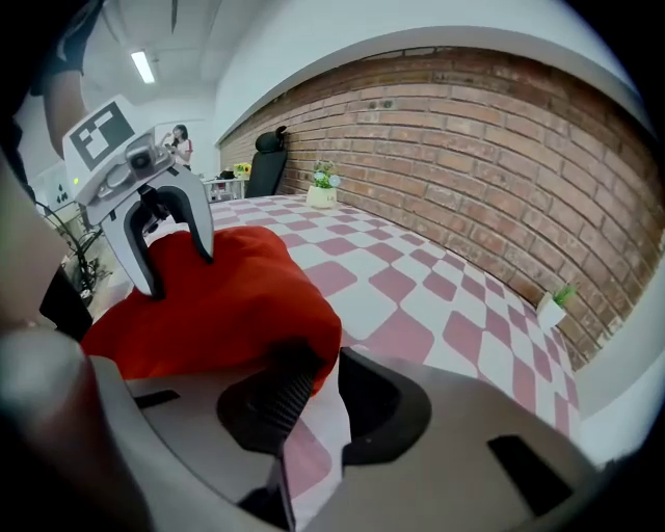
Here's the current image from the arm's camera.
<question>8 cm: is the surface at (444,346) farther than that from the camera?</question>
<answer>Yep</answer>
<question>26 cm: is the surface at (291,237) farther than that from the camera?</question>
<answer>Yep</answer>
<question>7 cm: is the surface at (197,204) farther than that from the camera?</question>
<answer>Yep</answer>
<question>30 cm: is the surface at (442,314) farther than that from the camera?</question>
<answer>Nope</answer>
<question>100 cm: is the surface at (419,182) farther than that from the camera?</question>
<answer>Nope</answer>
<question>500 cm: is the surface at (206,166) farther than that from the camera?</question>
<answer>Nope</answer>
